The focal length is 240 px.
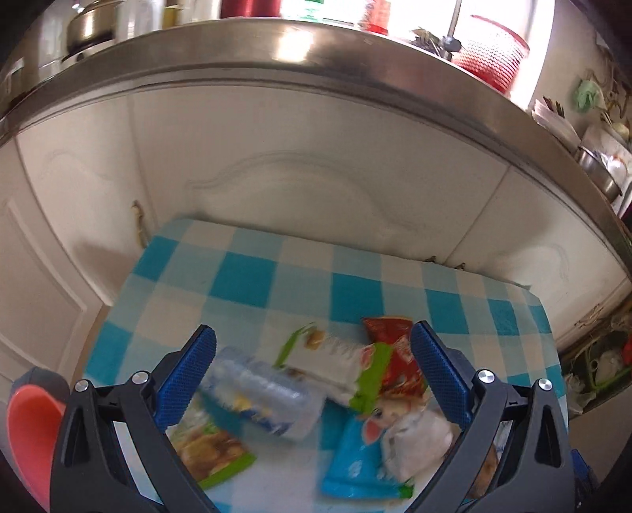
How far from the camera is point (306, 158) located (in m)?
0.211

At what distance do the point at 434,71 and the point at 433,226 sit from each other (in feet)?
0.570

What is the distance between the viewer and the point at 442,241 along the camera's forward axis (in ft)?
0.880

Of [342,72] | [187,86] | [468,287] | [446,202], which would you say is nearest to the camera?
[342,72]

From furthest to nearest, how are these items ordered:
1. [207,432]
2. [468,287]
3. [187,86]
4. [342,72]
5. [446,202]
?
[468,287]
[446,202]
[187,86]
[342,72]
[207,432]

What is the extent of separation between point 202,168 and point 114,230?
0.788ft

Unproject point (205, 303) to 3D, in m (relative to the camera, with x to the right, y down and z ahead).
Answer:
(-0.098, 0.042, 0.196)

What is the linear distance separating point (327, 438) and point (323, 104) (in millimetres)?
260

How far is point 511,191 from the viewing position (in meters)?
0.201

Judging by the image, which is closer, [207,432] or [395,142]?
[207,432]

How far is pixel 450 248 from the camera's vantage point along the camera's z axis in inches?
10.86

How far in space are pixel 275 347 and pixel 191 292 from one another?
9.2 centimetres

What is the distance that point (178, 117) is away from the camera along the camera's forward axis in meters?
0.179

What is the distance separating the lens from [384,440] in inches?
4.73

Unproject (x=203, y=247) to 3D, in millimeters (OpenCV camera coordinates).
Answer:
(-119, -10, 238)

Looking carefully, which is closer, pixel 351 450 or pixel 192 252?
pixel 351 450

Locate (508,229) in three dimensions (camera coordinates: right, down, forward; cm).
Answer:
(24.8, -3.5, 23.9)

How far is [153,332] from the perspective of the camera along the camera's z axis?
165 mm

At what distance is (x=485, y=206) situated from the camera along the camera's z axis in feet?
0.729

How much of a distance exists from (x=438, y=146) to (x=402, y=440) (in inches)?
9.17

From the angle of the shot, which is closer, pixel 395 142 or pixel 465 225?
pixel 395 142

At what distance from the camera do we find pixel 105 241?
1.074 feet

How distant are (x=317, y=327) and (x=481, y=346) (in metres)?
0.193
